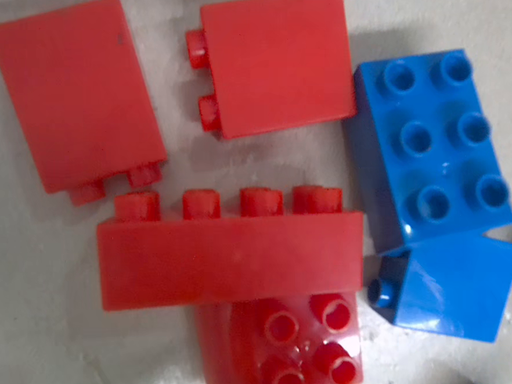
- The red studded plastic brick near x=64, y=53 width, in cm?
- ~3.1 centimeters
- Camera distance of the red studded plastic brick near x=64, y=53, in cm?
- ~9.5 centimeters
